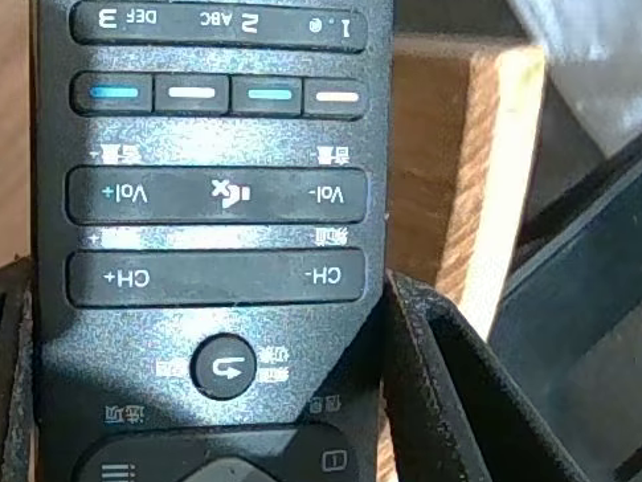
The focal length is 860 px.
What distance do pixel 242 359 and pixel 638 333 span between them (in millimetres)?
334

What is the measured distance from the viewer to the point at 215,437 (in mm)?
86

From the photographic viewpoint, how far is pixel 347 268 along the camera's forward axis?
0.09m

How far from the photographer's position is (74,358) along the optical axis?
82 millimetres

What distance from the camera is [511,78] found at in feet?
0.69

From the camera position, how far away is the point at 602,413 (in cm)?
38.8

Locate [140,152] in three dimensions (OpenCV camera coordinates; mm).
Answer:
(-18, -9, 84)

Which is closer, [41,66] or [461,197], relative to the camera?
[41,66]

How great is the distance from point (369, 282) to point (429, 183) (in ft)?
0.42

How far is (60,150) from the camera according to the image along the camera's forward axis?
8.2cm

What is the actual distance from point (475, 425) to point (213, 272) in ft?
0.09

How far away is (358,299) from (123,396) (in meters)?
0.03

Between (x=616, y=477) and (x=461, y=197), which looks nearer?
(x=461, y=197)

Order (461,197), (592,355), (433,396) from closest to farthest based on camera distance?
(433,396)
(461,197)
(592,355)

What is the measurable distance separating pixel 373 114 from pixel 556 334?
29.4 centimetres

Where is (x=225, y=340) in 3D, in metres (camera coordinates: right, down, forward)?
(-0.010, 0.010, 0.087)

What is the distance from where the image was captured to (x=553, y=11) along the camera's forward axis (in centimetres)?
54.9

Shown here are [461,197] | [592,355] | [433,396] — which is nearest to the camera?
[433,396]

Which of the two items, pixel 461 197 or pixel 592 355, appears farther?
pixel 592 355

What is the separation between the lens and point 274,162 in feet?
0.29

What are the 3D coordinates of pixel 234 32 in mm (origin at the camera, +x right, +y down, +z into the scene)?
(-9, -21, 87)

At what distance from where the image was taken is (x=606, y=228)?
0.38m
